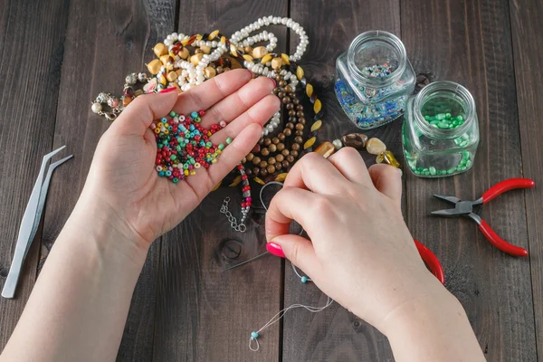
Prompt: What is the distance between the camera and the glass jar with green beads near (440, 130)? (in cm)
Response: about 78.9 centimetres

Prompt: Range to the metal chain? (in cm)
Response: about 83.8 centimetres

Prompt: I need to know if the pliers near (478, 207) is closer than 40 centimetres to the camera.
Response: no

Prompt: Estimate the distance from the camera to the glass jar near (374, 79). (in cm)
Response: about 80.7 centimetres

